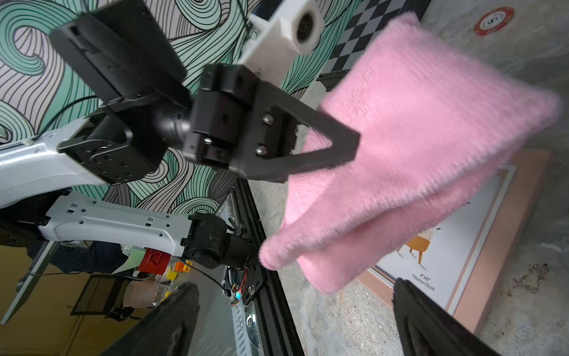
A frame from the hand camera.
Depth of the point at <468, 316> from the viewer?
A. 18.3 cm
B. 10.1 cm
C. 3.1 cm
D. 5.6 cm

A.

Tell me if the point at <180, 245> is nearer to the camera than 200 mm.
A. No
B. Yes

A.

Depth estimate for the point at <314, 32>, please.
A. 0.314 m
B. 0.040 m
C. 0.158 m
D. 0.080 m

C.

